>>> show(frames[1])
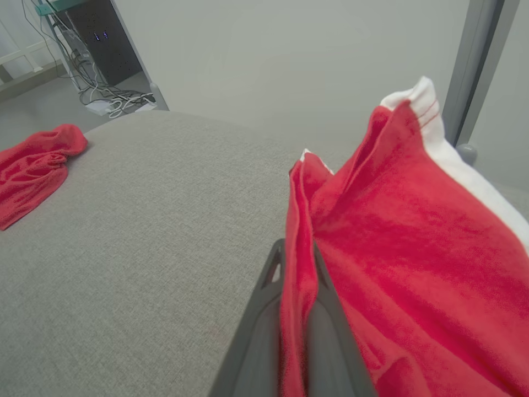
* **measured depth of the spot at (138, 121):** 51 centimeters
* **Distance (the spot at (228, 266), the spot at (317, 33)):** 52 centimeters
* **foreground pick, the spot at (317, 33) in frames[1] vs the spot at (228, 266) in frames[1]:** The spot at (228, 266) in frames[1]
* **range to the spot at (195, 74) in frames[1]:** 86 centimeters
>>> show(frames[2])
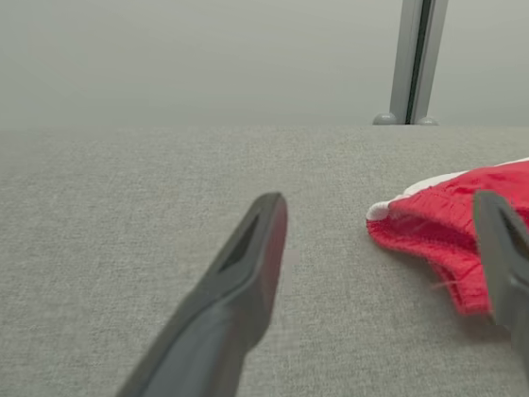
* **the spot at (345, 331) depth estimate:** 21 centimeters
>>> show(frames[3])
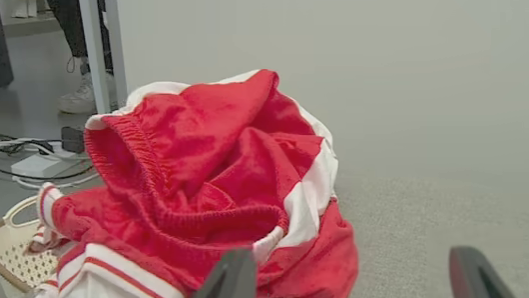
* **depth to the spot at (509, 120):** 74 centimeters
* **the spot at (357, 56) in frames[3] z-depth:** 82 centimeters
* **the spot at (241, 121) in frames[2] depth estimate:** 74 centimeters
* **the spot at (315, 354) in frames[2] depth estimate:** 20 centimeters
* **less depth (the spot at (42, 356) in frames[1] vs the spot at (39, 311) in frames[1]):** The spot at (42, 356) in frames[1]
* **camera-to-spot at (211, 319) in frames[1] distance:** 19 centimeters
